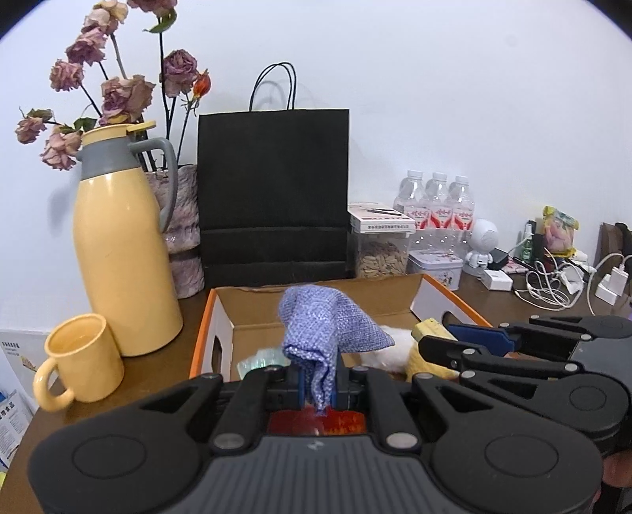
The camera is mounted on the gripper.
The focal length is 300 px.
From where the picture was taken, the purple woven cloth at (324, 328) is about 0.127 m away.
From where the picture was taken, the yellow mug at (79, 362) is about 0.244 m away.
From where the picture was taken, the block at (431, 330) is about 0.201 m away.
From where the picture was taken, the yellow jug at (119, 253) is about 0.303 m away.
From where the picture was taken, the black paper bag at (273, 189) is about 0.461 m away.
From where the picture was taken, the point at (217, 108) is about 0.474 m away.
